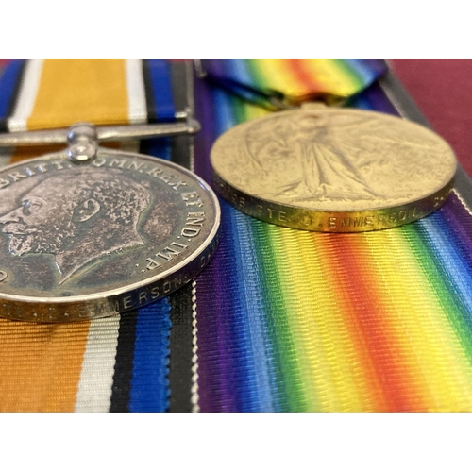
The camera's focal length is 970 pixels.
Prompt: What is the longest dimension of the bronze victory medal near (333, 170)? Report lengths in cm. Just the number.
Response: 3.5

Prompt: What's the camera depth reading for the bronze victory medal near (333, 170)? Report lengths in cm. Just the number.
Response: 13.9

